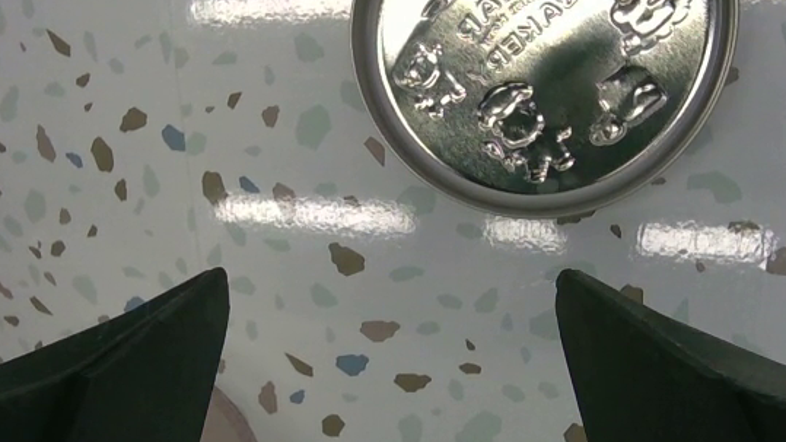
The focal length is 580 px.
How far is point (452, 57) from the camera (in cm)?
23.1
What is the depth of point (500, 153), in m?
0.235
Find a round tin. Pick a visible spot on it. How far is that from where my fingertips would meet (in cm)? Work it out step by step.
Where the fingertips would meet: at (391, 283), depth ≈ 14.9 cm
Round tin: at (546, 12), depth ≈ 21.6 cm
Ahead = object depth - fingertip depth = 21.6 - 14.9 = 6.7 cm
Right of the fingertips ≈ 5.8 cm
Down from the fingertips ≈ -9.4 cm
Distance = √(ahead² + right² + down²) = √(6.7² + 5.8² + (-9.4)²) = 12.9 cm
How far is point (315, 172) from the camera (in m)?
0.269
